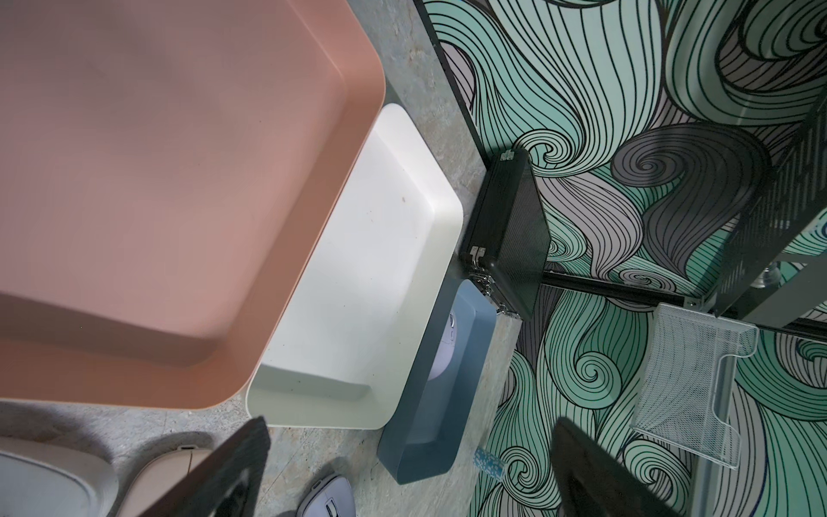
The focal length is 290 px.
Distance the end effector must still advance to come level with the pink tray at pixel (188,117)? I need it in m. 0.13
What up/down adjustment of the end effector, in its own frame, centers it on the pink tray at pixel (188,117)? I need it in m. 0.08 up
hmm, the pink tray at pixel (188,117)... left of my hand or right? left
